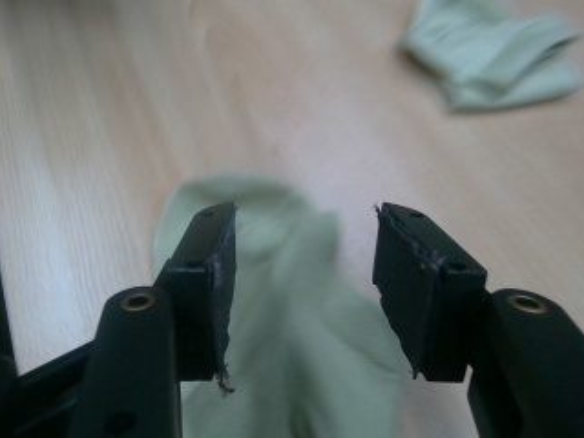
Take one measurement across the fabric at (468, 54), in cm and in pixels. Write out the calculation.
Real span ≈ 8.7 cm
Edges: (411, 54), (561, 54)
Span in the image = 561 - 411 = 150 px
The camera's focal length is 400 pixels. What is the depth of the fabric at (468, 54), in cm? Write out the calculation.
Distance from the camera = focal length × real span / span in the image = 400 × 8.7 / 150 = 23.2 cm
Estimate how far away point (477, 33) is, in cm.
23.0
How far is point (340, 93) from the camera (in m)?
0.220
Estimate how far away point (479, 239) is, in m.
0.184
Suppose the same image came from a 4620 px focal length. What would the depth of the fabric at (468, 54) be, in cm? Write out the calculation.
Distance from the camera = focal length × real span / span in the image = 4620 × 8.7 / 150 = 268.0 cm
